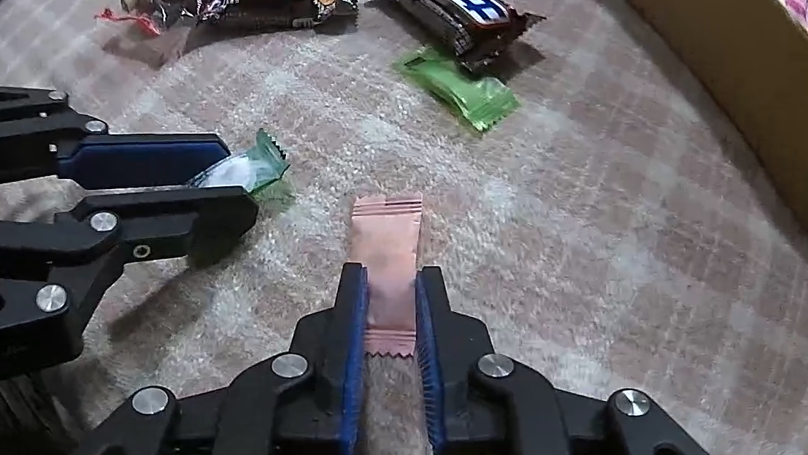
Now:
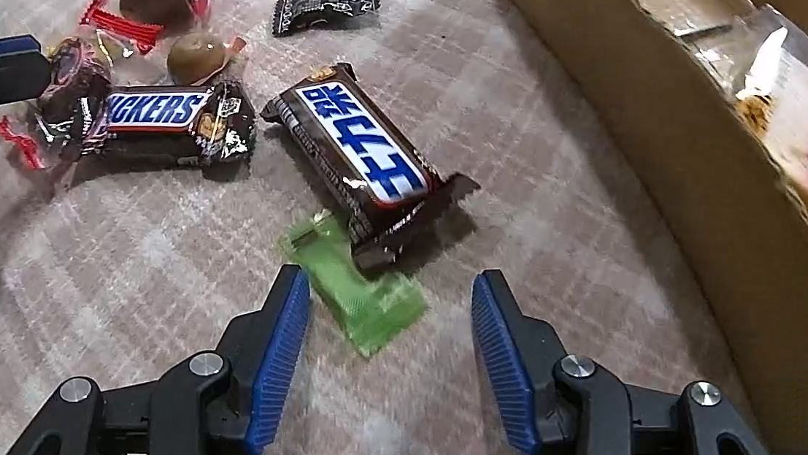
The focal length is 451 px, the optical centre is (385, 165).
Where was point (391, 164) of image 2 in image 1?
[481, 2]
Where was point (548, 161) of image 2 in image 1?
[589, 20]
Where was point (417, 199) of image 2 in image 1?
[503, 26]
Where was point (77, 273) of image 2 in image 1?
[195, 113]
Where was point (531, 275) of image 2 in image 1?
[591, 86]
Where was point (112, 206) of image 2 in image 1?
[230, 60]
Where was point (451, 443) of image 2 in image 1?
[557, 196]
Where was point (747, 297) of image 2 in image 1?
[754, 89]
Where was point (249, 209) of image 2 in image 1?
[362, 49]
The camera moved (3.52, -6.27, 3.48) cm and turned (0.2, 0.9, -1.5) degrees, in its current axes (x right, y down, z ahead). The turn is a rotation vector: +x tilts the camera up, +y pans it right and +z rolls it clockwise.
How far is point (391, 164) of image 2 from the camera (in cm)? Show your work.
In image 1: (481, 2)
Lens distortion: too large to triangulate
Depth ≈ 13.3 cm
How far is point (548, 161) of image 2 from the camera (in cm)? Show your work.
In image 1: (589, 20)
Lens distortion: too large to triangulate
Depth ≈ 15.2 cm
